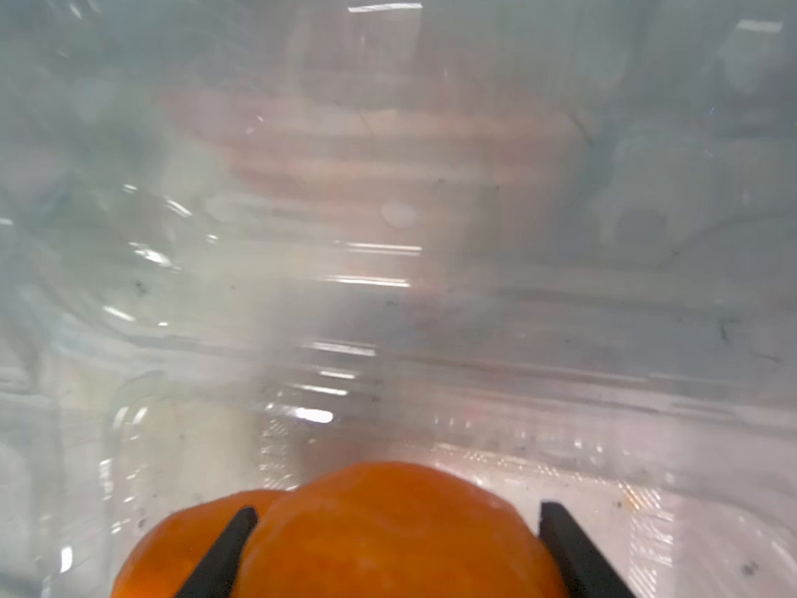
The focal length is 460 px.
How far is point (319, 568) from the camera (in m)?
0.068
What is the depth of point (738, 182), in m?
0.132
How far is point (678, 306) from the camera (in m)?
0.135
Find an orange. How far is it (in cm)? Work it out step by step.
Pixel: (472, 593)
Edge pixels: (242, 560), (553, 560)
Size in the image = 553 − 242 = 311 px
Actual size ≈ 4.9 cm
Depth = focal length × actual size / size in the image = 460 × 4.9 / 311 = 7.2 cm
